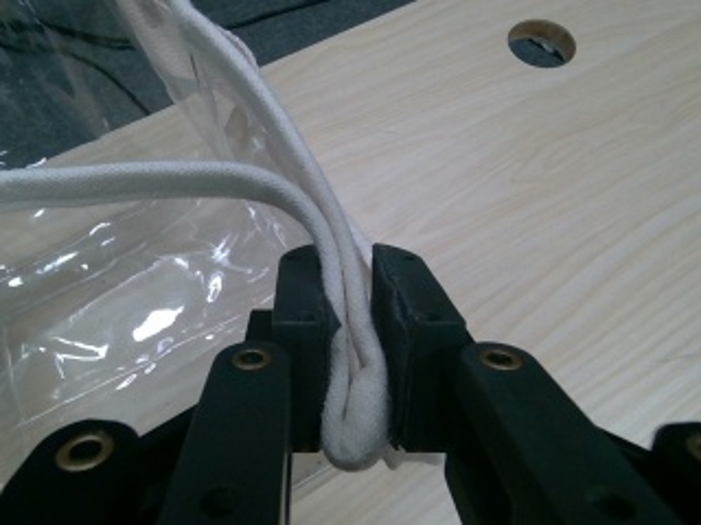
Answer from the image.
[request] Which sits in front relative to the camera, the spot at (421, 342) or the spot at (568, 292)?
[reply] the spot at (421, 342)
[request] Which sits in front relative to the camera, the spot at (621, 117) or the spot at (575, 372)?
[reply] the spot at (575, 372)
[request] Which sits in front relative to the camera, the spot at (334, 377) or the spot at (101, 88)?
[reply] the spot at (334, 377)
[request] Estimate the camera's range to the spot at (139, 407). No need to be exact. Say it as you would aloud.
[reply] ten inches
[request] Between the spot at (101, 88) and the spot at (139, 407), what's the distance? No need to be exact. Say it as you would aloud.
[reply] forty-four inches
